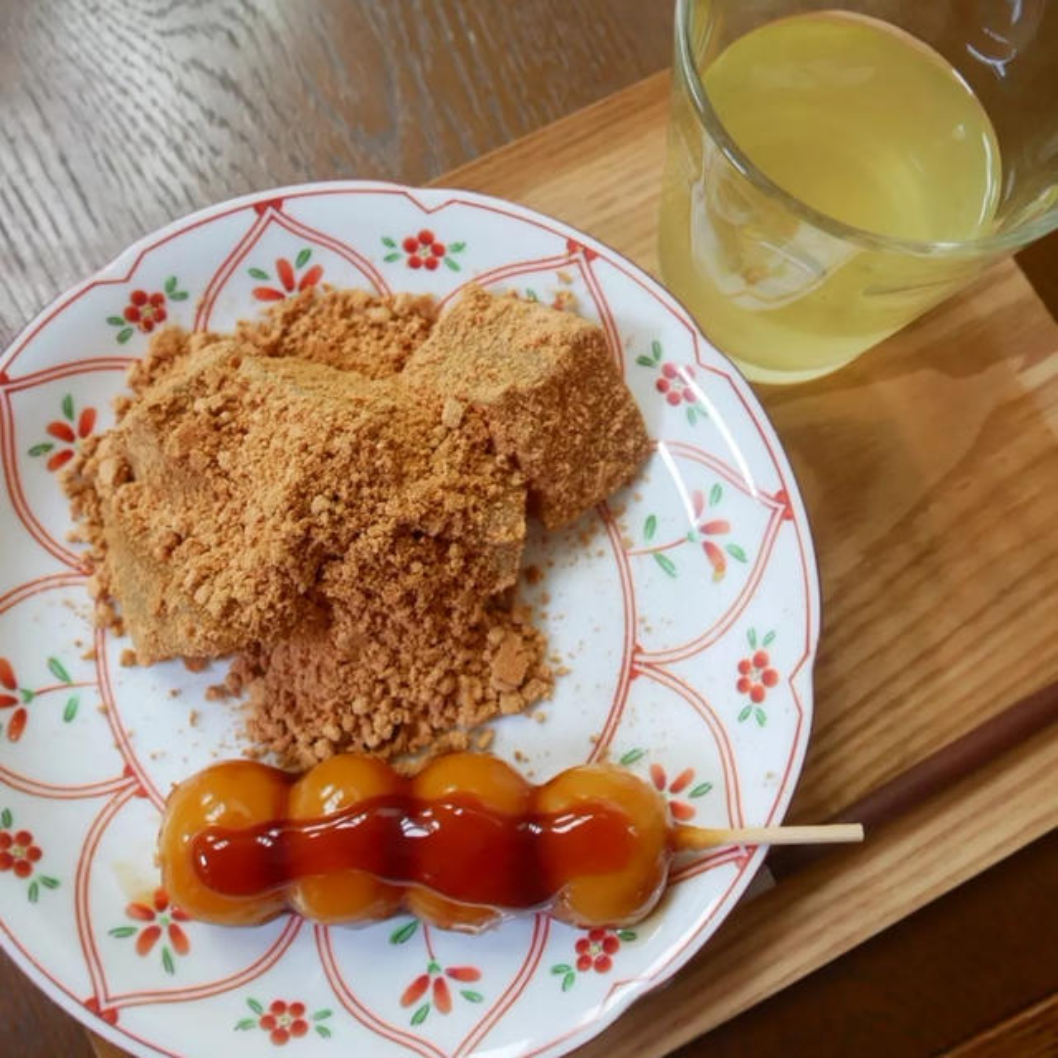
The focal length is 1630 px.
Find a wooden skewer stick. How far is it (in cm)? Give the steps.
Location: (764, 835)
Opposite edges: (673, 838), (862, 832)
Apparent size = √((862 - 673)² + (838 - 832)²) = 189 px
Real size ≈ 3.5 cm
Depth = focal length × real size / apparent size = 1630 × 3.5 / 189 = 30.2 cm
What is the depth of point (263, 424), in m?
0.306
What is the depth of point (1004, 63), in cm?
30.9
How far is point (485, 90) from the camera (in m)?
0.374
